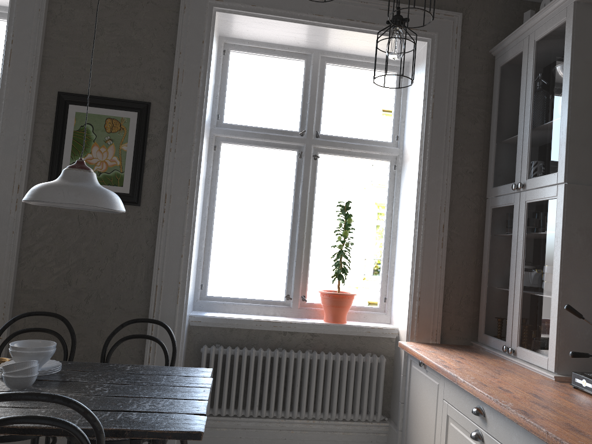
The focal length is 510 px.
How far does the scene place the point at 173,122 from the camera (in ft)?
9.91

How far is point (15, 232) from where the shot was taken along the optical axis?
2868 mm

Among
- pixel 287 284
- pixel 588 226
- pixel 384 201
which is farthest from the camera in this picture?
pixel 384 201

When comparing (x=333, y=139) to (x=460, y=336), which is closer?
(x=460, y=336)

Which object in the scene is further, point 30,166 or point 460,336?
point 460,336

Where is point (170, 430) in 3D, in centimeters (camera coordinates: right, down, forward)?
(-49, 69, 170)

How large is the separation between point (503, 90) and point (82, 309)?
2.83 m

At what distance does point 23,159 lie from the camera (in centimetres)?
289

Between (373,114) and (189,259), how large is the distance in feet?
16.1

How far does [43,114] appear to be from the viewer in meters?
2.95

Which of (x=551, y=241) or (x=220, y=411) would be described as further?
(x=220, y=411)

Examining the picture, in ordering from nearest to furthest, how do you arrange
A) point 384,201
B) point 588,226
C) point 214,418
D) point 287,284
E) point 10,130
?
point 588,226 → point 10,130 → point 214,418 → point 287,284 → point 384,201

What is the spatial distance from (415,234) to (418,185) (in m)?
0.31

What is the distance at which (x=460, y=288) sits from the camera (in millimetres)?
3258

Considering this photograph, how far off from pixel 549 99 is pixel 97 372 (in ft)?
8.52

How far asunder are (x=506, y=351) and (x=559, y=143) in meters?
1.14

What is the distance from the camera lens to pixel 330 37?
11.0ft

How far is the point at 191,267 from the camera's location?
3.04m

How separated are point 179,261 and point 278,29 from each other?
5.25 ft

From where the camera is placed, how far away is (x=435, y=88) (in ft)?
10.7

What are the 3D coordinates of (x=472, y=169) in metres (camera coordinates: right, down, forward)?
(1.00, -0.34, 3.31)

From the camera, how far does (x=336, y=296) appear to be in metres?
3.30

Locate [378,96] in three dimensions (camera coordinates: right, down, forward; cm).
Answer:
(88, -180, 737)
